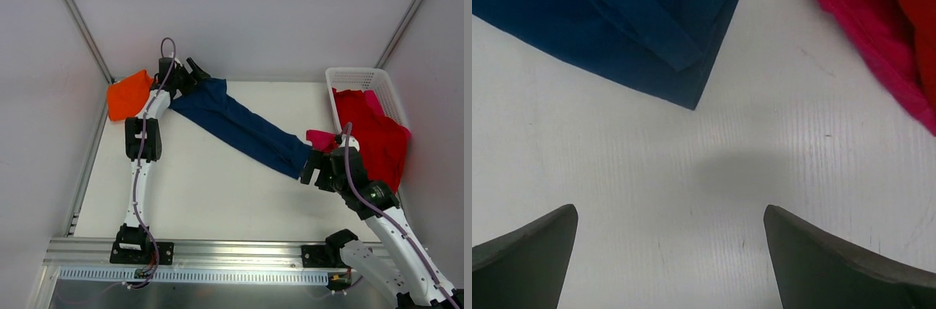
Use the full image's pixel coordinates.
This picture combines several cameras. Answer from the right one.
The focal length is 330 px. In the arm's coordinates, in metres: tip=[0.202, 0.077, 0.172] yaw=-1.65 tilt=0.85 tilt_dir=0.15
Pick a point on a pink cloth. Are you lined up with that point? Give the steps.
Pink cloth: at (870, 31)
Where the gripper would land if it went straight down: (712, 184)
Offset right in the picture: about 0.123 m
Offset up in the picture: about 0.121 m
Picture right, in the arm's axes = (cos(yaw), sin(yaw)) = (cos(-1.65), sin(-1.65)) = (-0.079, -0.997)
Picture up, in the arm's axes = (-sin(yaw), cos(yaw)) = (0.997, -0.079)
Move = offset right * picture right + offset up * picture up = 0.123 * (-0.079, -0.997) + 0.121 * (0.997, -0.079) = (0.111, -0.132) m
Target = tip + move = (0.202, 0.077) + (0.111, -0.132) = (0.313, -0.055) m
Length of the move = sqrt(0.111^2 + (-0.132)^2) = 0.172 m
Lined up (within 0.02 m)? 0.172 >= 0.02, so no
